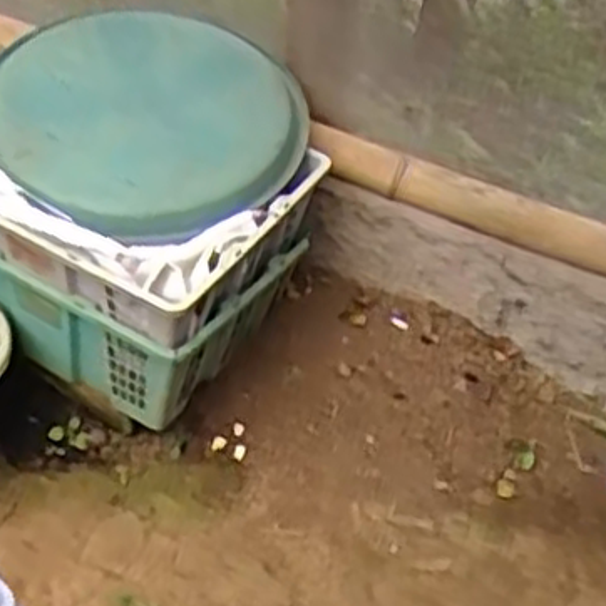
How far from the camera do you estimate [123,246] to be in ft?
4.658

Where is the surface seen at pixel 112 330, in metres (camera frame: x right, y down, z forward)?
(-0.273, 0.039, 1.508)

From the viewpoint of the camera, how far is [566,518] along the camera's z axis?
1.587m

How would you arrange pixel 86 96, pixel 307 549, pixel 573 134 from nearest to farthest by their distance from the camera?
pixel 307 549 → pixel 86 96 → pixel 573 134

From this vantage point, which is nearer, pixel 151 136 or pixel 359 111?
pixel 151 136

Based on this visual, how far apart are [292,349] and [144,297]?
0.457 meters

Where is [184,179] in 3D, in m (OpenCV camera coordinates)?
(-0.177, -0.185, 1.561)

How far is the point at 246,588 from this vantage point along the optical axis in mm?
1529

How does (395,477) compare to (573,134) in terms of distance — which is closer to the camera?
(395,477)

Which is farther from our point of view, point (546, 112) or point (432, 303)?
point (546, 112)

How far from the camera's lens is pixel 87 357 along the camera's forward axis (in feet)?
5.300

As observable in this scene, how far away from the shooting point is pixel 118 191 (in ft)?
5.090

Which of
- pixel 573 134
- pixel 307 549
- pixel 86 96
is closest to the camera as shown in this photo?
pixel 307 549

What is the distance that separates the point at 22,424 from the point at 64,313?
0.252 m

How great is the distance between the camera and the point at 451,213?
66.12 inches

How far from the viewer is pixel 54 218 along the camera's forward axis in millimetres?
1451

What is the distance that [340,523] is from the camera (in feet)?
5.276

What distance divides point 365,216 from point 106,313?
51.3 centimetres

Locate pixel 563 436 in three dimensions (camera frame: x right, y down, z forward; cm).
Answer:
(41.7, 21.3, 166.8)

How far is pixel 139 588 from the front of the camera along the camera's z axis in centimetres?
150.7

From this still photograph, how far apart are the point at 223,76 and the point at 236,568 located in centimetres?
76.7

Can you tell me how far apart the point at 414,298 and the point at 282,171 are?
0.358 metres

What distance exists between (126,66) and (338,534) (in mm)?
867
